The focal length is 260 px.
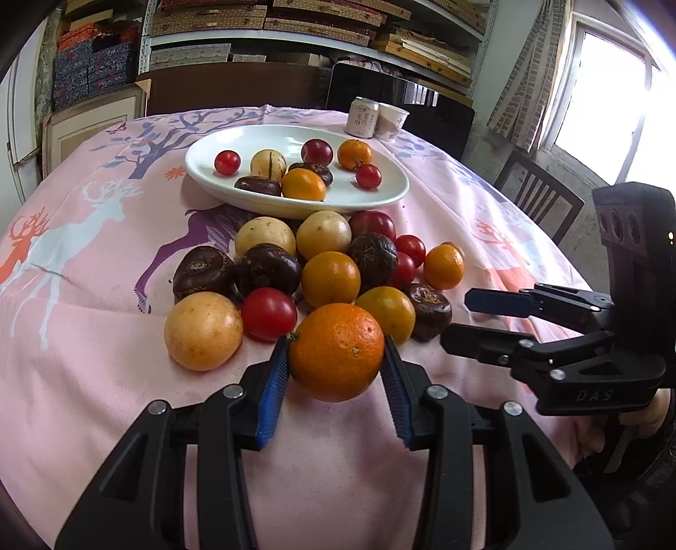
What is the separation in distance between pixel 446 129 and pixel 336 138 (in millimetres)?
1363

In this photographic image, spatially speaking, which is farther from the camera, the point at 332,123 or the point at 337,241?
the point at 332,123

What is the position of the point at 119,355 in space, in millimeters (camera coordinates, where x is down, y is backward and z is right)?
(45, -108, -125)

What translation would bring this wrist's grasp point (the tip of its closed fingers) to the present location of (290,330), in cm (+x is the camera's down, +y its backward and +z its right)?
(-0.7, -0.7, -2.4)

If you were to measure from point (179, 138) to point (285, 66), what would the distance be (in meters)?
0.948

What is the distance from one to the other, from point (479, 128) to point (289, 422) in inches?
74.90

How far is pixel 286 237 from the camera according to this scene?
0.173 meters

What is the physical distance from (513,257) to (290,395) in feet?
1.035

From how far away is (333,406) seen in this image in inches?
4.86

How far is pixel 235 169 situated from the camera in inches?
9.96

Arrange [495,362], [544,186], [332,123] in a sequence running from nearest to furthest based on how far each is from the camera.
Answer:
[495,362] < [332,123] < [544,186]

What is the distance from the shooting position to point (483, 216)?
1.145 ft

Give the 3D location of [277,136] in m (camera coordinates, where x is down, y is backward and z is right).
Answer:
(-0.216, -0.346, -0.086)

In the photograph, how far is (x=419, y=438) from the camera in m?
0.062

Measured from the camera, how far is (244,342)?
0.139 metres

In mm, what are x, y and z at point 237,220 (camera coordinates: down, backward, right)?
(-53, -218, -87)

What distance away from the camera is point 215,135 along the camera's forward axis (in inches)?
10.91

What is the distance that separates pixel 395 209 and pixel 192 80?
47.16 inches

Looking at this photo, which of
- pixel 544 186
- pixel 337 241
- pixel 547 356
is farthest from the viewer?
pixel 544 186

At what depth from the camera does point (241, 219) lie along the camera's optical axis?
0.724 feet

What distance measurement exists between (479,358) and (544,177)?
0.985m

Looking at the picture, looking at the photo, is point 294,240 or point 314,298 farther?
point 294,240

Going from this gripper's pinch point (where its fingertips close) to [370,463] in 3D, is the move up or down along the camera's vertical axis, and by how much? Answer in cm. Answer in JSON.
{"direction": "down", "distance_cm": 5.5}

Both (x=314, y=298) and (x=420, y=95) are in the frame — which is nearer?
(x=314, y=298)

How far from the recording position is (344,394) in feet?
0.326

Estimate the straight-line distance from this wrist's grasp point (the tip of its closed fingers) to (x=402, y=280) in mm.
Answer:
79

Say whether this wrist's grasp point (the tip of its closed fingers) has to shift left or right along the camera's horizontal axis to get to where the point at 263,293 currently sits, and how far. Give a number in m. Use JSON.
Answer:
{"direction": "left", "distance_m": 0.038}
